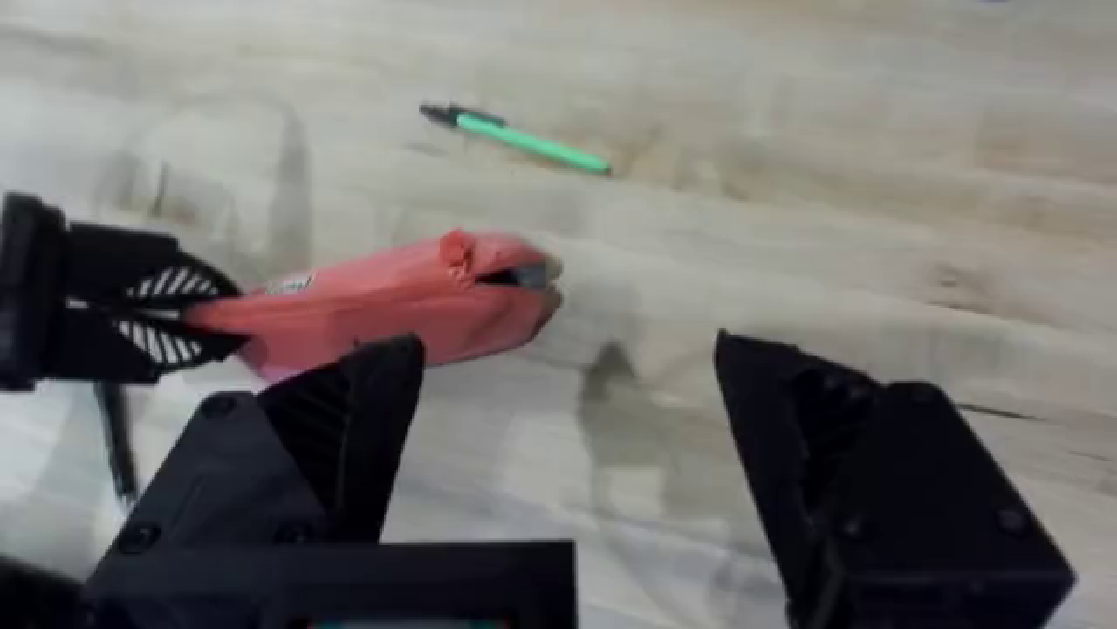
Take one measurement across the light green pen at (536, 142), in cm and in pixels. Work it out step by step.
Physical size ≈ 14.5 cm
Opposite edges: (423, 105), (607, 165)
Size in the image = √((607 − 423)² + (165 − 105)²) = 194 px
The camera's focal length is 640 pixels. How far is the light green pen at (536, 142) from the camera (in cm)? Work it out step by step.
Depth = focal length × physical size ÷ size in the image = 640 × 14.5 ÷ 194 = 47.8 cm
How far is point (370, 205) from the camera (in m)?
0.473
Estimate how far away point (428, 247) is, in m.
0.398
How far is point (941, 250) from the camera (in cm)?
40.0
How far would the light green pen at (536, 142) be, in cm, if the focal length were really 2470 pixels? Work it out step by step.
Depth = focal length × physical size ÷ size in the image = 2470 × 14.5 ÷ 194 = 184.6 cm
